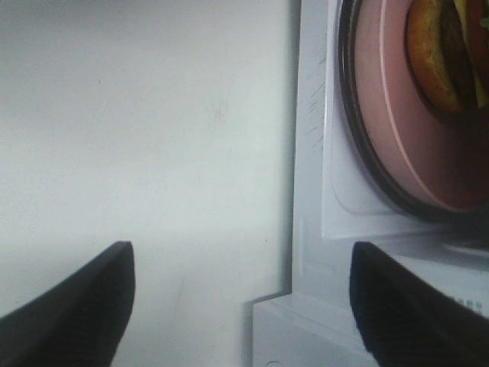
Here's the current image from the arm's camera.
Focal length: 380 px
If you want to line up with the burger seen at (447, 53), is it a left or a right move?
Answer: Right, as far as I can tell.
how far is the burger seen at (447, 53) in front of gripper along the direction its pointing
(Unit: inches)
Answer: 6.8 inches or so.
